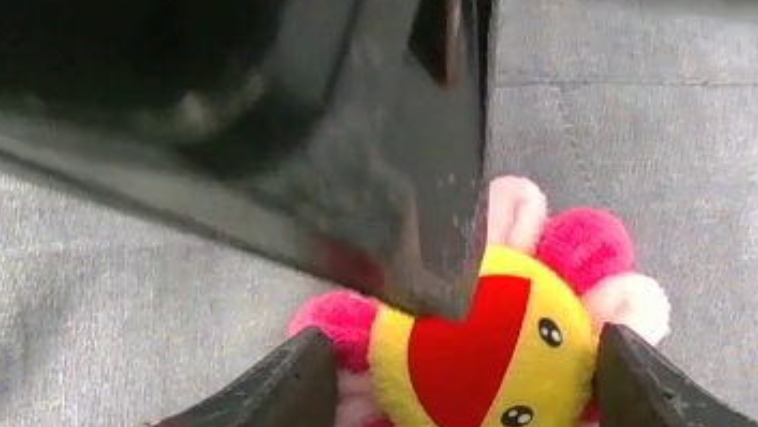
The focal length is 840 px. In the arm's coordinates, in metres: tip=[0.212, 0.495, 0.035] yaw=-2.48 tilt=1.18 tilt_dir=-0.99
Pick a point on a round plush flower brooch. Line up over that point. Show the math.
Round plush flower brooch: pixel (467, 419)
Where the gripper would land: (466, 346)
Gap right in the picture ≈ -0.001 m
Gap up in the picture ≈ -0.012 m
Picture right, in the arm's axes = (cos(yaw), sin(yaw)) = (cos(-2.48), sin(-2.48)) = (-0.789, -0.614)
Picture up, in the arm's axes = (-sin(yaw), cos(yaw)) = (0.614, -0.789)
Move = gap right · picture right + gap up · picture up = -0.001 · (-0.789, -0.614) + (-0.012) · (0.614, -0.789) = (-0.007, 0.010) m
Target = tip + move = (0.212, 0.495) + (-0.007, 0.010) = (0.205, 0.505) m
Length of the move = √((-0.007)² + 0.010²) = 0.012 m
Lined up before moving (within 0.02 m)? 0.012 < 0.02, so yes
